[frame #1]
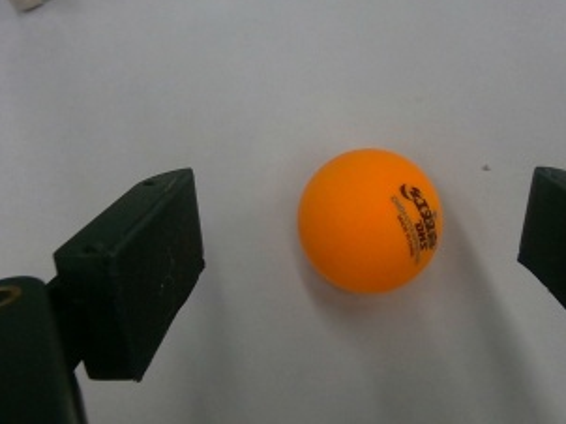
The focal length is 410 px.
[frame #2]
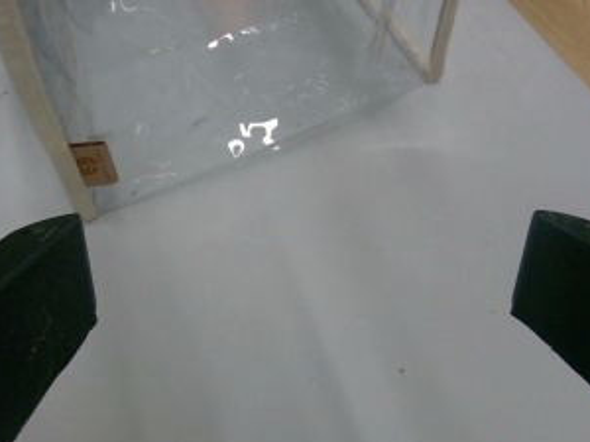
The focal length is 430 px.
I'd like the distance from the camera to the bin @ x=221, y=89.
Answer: 0.290 meters.
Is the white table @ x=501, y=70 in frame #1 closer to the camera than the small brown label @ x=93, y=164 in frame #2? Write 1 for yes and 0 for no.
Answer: 1
